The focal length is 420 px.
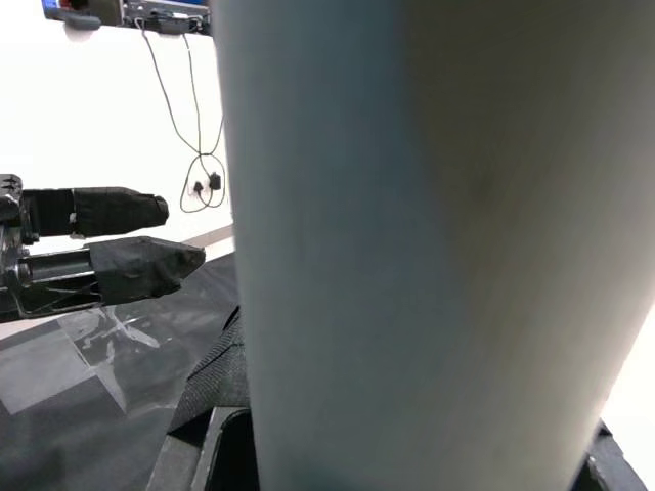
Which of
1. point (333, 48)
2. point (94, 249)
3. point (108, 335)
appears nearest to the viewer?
point (333, 48)

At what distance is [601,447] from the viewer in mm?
64

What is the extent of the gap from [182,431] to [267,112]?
0.172ft

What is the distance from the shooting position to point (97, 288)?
7.90 inches

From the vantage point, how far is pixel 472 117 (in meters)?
0.039

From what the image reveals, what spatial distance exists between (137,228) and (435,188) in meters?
0.213

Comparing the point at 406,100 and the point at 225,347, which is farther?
the point at 225,347

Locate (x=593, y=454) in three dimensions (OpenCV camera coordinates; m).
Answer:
(0.041, 0.033, 0.063)

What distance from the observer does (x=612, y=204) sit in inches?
1.72

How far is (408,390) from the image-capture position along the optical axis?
0.168ft

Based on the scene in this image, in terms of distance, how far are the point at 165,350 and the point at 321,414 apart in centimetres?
30.0

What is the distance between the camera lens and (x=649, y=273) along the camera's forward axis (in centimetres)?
4.9

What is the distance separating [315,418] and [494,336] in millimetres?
26

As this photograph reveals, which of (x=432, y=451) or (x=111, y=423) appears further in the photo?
(x=111, y=423)

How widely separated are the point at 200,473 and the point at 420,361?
37mm

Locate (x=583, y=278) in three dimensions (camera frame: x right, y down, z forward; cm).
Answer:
(2.9, 0.4, 4.6)

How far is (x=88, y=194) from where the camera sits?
0.200 meters

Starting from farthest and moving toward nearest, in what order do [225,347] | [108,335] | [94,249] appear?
[108,335], [94,249], [225,347]

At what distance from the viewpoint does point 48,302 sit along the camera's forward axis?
0.623 feet

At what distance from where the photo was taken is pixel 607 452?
2.50 inches

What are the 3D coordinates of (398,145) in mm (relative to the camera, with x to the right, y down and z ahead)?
(7, -9, 40)
